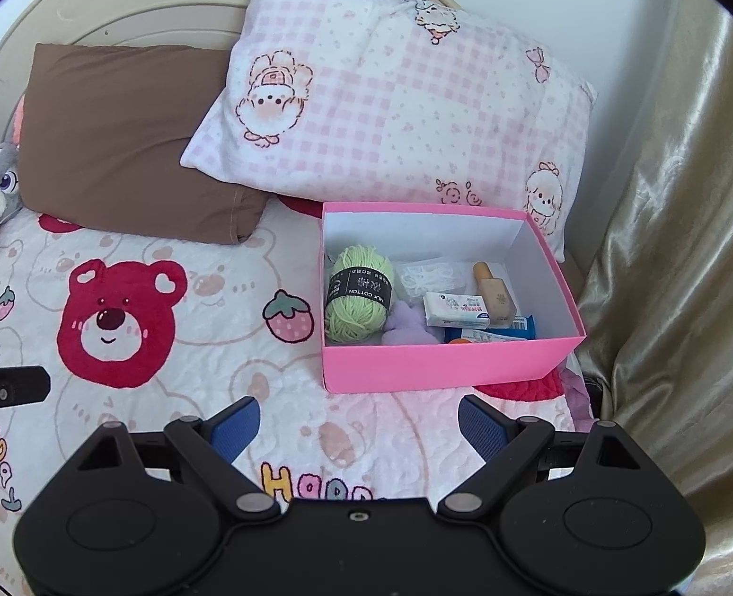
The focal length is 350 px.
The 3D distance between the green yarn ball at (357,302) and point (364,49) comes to 0.37 m.
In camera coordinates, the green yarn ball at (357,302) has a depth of 0.38 m.
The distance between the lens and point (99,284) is 0.44 m.
